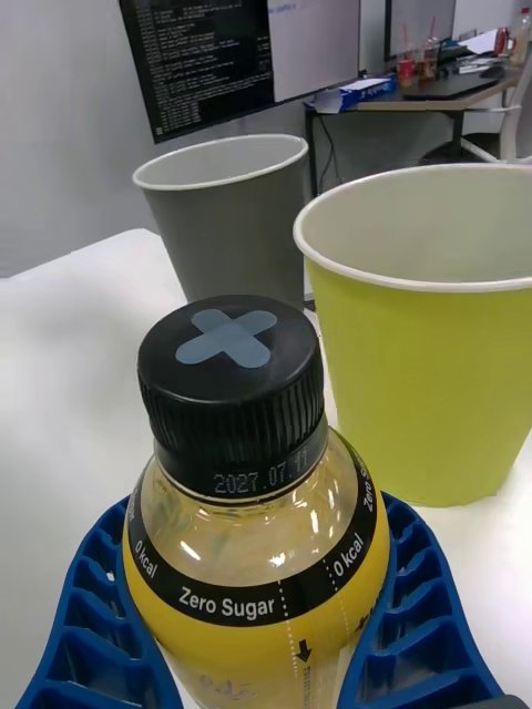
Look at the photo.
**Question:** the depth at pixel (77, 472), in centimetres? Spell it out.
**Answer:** Forty-seven centimetres

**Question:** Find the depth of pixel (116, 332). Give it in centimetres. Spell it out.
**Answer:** Sixty-eight centimetres

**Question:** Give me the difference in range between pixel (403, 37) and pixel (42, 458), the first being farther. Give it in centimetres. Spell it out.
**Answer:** One hundred sixty-six centimetres

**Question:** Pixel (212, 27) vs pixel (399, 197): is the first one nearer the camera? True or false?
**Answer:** False

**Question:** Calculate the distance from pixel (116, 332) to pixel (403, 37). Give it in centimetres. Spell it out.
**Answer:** Two hundred thirty-five centimetres

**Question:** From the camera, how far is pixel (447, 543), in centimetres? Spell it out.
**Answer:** Thirty-four centimetres

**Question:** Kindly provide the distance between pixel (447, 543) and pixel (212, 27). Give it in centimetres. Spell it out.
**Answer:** One hundred seventy-five centimetres

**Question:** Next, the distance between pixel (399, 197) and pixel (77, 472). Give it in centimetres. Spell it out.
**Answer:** Forty-two centimetres

